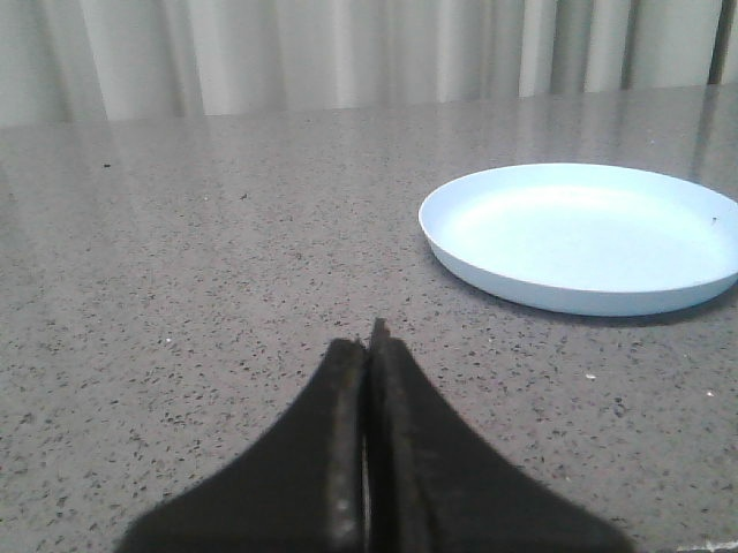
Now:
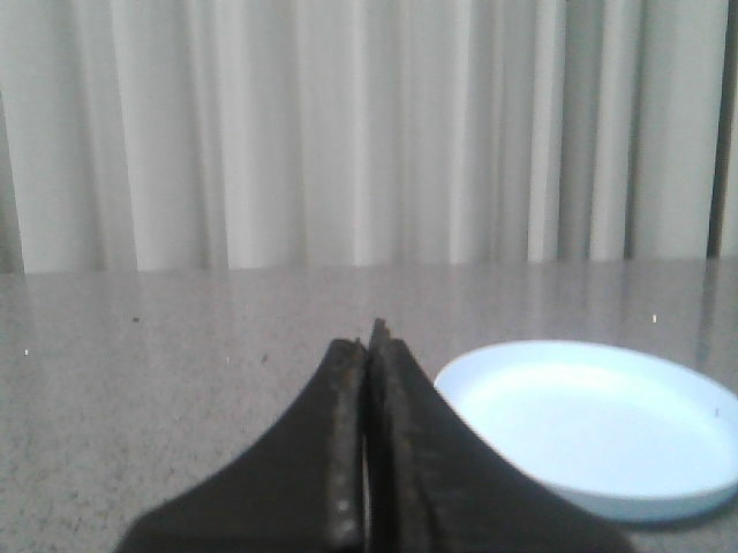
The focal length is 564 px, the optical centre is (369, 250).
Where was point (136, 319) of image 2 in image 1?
[107, 165]
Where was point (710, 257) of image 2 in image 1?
[712, 84]
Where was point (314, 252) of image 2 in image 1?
[293, 96]
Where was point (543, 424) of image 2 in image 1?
[534, 238]
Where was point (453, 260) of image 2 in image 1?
[441, 99]
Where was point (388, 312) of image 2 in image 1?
[372, 150]
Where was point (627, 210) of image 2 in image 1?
[629, 34]
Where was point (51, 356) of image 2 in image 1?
[20, 202]
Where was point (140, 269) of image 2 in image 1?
[109, 117]
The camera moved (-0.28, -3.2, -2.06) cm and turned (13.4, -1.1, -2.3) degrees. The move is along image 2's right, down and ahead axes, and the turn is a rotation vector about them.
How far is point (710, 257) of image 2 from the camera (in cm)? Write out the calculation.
Same point in image 1: (712, 84)
Lens distortion: small
Corrected for the turn = (712, 84) rotated by (-13.4, 1.1, 2.3) degrees = (718, 233)
Parallax in y = 233 - 257 = -24 px
Pixels from centre = 233 - 250 = -17 px
Depth = (focal length * move down - pixels from centre * move ahead) / parallax = (564 * (-3.2) - (-17) * (-2.06)) / (-24) = (-1804.8 - 35.02) / (-24) = -1839.82 / (-24) = 76.7 cm
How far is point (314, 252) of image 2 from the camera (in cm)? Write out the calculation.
Same point in image 1: (293, 96)
Lens distortion: small
Corrected for the turn = (293, 96) rotated by (-13.4, 1.1, 2.3) degrees = (310, 229)
Parallax in y = 229 - 252 = -23 px
Pixels from centre = 229 - 250 = -21 px
Depth = (focal length * move down - pixels from centre * move ahead) / parallax = (564 * (-3.2) - (-21) * (-2.06)) / (-23) = (-1804.8 - 43.26) / (-23) = -1848.06 / (-23) = 80.4 cm
